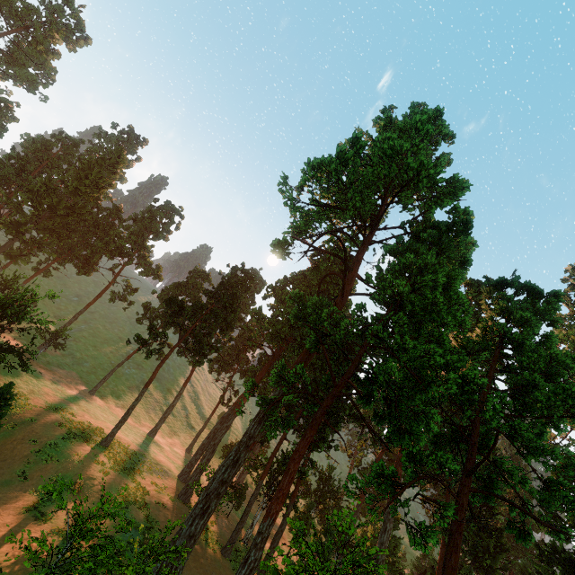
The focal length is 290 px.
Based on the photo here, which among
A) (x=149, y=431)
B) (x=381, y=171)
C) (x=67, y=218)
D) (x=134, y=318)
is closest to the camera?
(x=381, y=171)

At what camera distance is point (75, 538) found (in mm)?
12094

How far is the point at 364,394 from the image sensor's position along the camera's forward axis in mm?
19734

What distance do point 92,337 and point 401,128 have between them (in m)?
62.9

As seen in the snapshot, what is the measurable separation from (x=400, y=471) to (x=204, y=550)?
1977cm

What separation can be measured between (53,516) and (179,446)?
28.6m

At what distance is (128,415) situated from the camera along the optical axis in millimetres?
28922

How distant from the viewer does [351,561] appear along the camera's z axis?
15.1 meters

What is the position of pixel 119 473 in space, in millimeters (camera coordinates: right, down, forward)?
(-14905, 16495, 25438)

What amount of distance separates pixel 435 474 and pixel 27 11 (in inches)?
4149

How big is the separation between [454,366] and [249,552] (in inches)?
507

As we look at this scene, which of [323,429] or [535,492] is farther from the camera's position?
[323,429]

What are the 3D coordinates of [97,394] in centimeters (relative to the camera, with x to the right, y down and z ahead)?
(-2747, 1552, 4156)

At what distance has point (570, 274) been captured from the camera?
53844mm

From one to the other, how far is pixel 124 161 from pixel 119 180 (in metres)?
14.7

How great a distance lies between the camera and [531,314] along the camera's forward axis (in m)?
20.1

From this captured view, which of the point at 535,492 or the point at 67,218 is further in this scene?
the point at 67,218

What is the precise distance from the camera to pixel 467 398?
54.0 ft

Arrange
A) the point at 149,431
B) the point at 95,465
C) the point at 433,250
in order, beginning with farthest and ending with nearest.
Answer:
the point at 149,431, the point at 95,465, the point at 433,250

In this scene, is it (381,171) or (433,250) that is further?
(381,171)

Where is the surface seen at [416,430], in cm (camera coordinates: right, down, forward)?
(654, 727, 1459)

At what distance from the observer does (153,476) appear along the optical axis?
1166 inches

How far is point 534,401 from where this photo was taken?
51.5 feet
